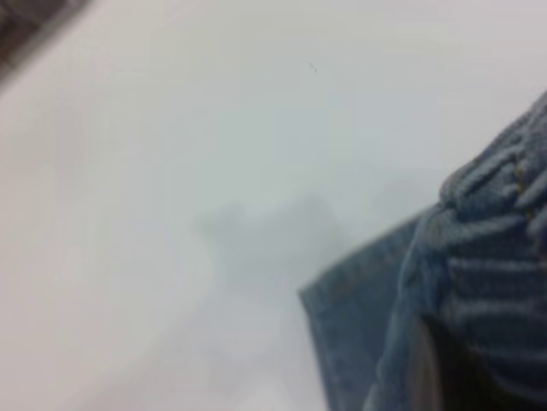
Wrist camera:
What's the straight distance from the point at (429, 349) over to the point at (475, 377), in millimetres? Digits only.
15
